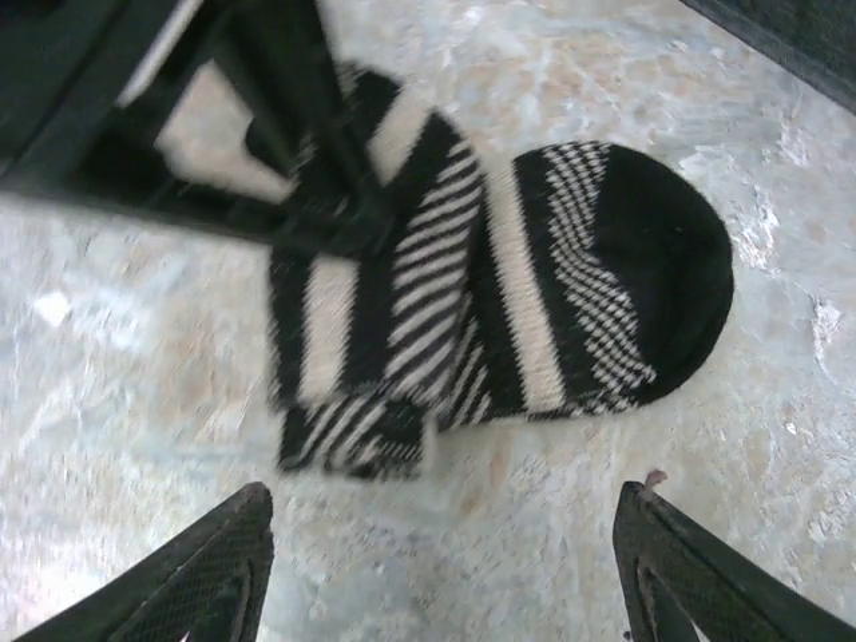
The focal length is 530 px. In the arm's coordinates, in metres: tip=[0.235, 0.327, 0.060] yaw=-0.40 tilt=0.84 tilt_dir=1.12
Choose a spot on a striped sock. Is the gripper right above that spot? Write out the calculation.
Striped sock: at (508, 296)
Going straight down, the gripper lands at: (433, 520)
Error right in the image: about 0.021 m
Error up in the image: about 0.059 m
Image right, in the arm's axes = (cos(yaw), sin(yaw)) = (cos(-0.40), sin(-0.40)) = (0.921, -0.389)
Image up, in the arm's axes = (-sin(yaw), cos(yaw)) = (0.389, 0.921)
Move = error right * image right + error up * image up = 0.021 * (0.921, -0.389) + 0.059 * (0.389, 0.921) = (0.042, 0.046) m
Target = tip + move = (0.235, 0.327) + (0.042, 0.046) = (0.277, 0.373) m
Length of the move = sqrt(0.042^2 + 0.046^2) = 0.062 m
Lined up (within 0.02 m)? 0.062 >= 0.02, so no
